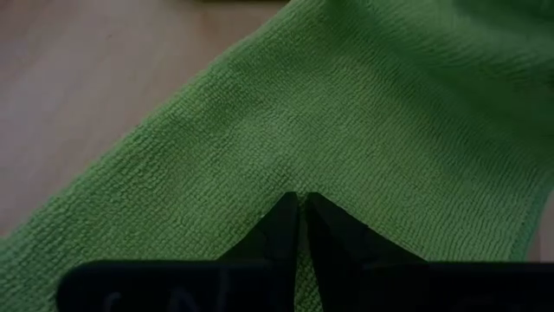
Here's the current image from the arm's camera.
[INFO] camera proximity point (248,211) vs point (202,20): Point (248,211)
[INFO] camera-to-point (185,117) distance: 107 millimeters
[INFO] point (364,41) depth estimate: 131 millimeters
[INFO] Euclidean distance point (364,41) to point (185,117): 89 millimeters
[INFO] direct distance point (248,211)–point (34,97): 95 millimeters
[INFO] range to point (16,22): 116 millimeters
